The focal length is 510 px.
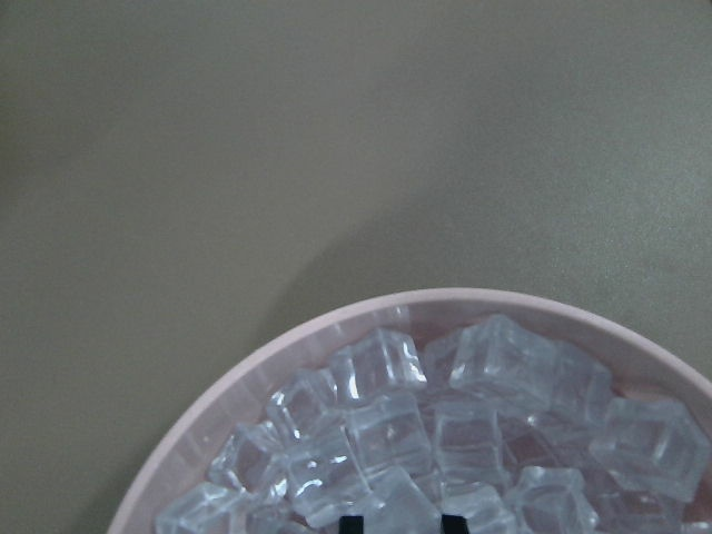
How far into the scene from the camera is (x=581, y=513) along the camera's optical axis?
166mm

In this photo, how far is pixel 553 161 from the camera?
0.26 m

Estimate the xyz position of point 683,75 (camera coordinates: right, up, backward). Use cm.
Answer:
(16.9, 9.8, -26.5)

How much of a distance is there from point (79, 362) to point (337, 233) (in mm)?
139

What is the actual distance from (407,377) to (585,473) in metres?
0.07

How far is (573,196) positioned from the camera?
25.4 centimetres

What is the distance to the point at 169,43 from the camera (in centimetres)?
28.0

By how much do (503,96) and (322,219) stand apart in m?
0.11

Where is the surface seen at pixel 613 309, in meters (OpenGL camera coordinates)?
(0.121, -0.021, -0.243)

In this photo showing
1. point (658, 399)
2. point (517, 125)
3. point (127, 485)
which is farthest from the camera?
point (517, 125)

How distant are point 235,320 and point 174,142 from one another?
0.327 feet

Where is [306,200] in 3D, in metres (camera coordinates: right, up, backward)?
(-0.026, 0.033, -0.259)

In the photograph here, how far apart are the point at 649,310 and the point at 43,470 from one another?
292mm

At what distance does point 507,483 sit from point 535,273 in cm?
10.9

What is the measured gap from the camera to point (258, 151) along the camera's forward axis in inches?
10.44

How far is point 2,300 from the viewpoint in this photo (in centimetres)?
25.4

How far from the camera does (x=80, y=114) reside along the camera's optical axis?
0.897 feet

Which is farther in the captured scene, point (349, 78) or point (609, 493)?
point (349, 78)

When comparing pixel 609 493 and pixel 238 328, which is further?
pixel 238 328

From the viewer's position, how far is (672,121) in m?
0.26

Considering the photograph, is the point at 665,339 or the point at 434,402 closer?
the point at 434,402

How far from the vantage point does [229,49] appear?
10.93 inches

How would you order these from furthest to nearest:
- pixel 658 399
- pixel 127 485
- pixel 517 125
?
pixel 517 125 > pixel 127 485 > pixel 658 399
